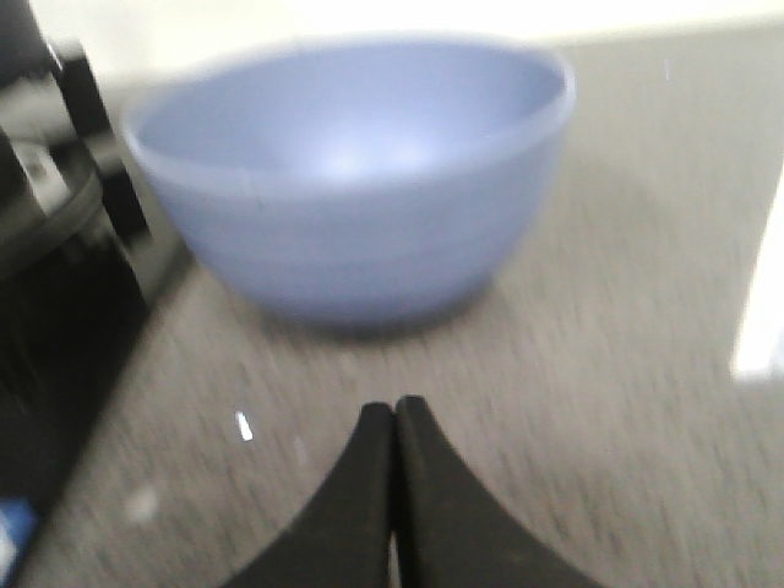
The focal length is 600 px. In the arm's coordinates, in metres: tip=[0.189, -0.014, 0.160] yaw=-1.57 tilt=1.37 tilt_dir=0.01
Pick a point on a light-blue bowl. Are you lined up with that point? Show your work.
Light-blue bowl: pixel (434, 178)
Where the gripper would land if lowered straight down: (419, 584)
Offset right in the picture ≈ 0.013 m
Offset up in the picture ≈ 0.053 m
Picture right, in the arm's axes = (cos(yaw), sin(yaw)) = (cos(-1.57), sin(-1.57)) = (0.001, -1.000)
Picture up, in the arm's axes = (-sin(yaw), cos(yaw)) = (1.000, 0.001)
Move = offset right × picture right + offset up × picture up = 0.013 × (0.001, -1.000) + 0.053 × (1.000, 0.001) = (0.053, -0.013) m
Goal = tip + move = (0.189, -0.014) + (0.053, -0.013) = (0.242, -0.027) m
Distance to move = √(0.053² + (-0.013)²) = 0.055 m
Lined up (within 0.02 m)? 0.055 ≥ 0.02, so no
